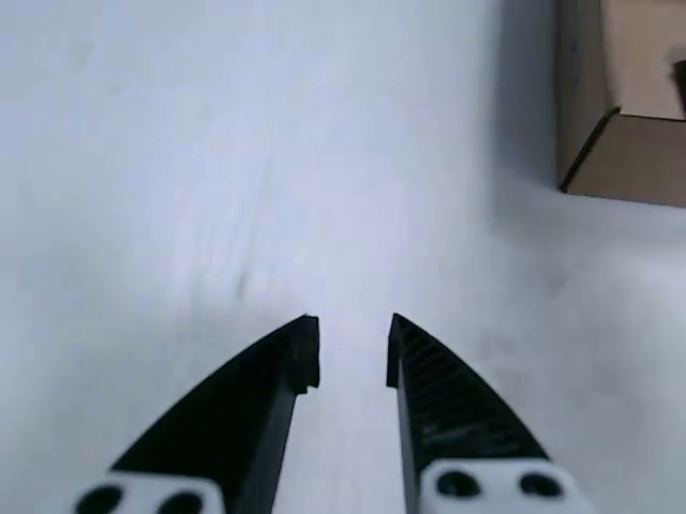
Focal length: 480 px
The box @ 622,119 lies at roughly 16.4 cm from the camera.
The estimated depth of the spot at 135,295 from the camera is 19.7 cm.
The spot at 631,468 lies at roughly 15.9 cm from the camera.
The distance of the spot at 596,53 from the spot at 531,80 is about 5.7 cm.
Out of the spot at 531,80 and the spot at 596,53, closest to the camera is the spot at 596,53.
